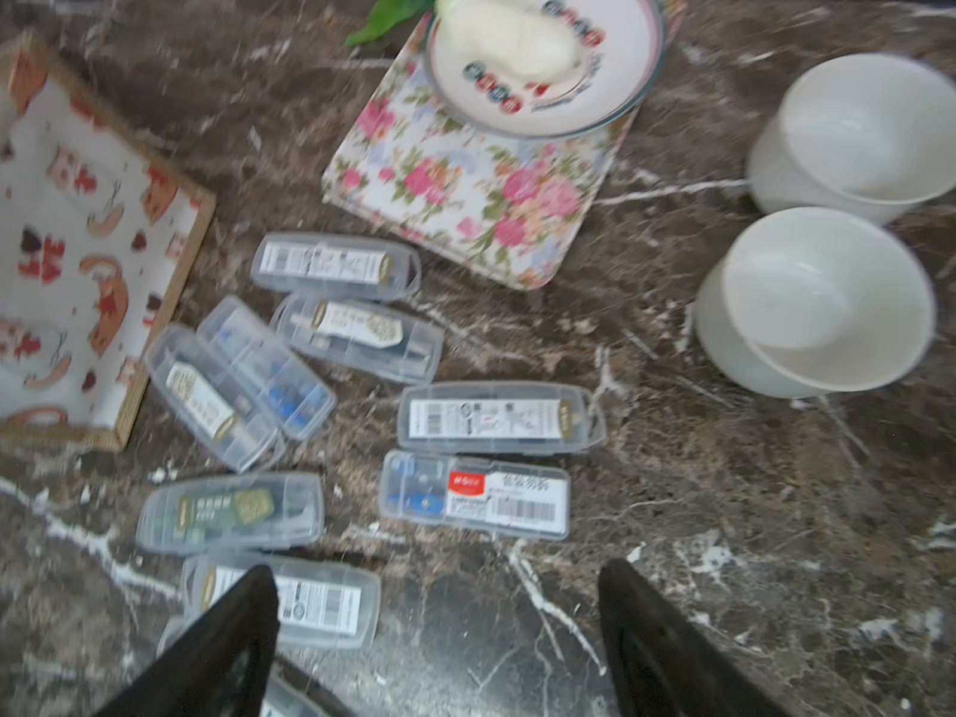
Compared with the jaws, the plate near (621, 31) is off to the right.
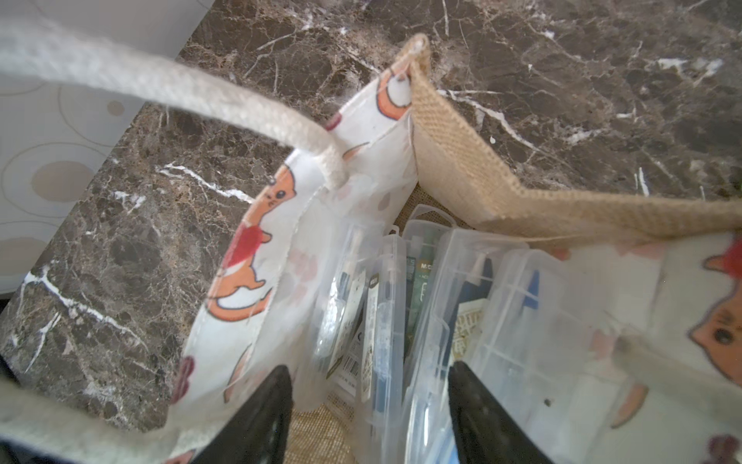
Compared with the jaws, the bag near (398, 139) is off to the right.
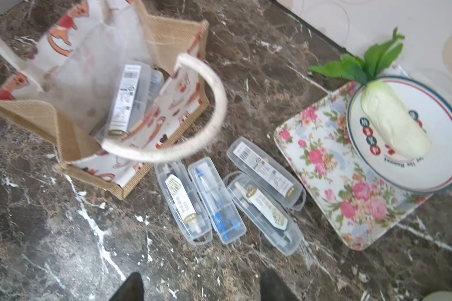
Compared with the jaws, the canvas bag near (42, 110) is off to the left.
